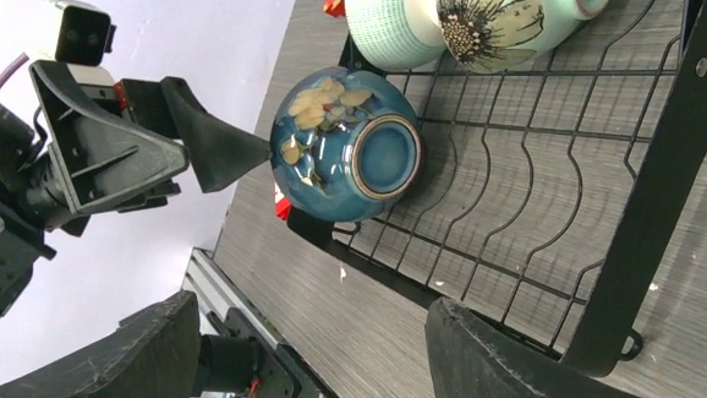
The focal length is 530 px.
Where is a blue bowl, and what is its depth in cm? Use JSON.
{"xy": [345, 136], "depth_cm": 36.0}
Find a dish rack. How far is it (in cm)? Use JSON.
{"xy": [529, 228], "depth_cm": 34.6}
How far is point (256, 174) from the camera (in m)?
0.73
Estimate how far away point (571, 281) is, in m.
0.31
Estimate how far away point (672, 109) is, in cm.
22.6
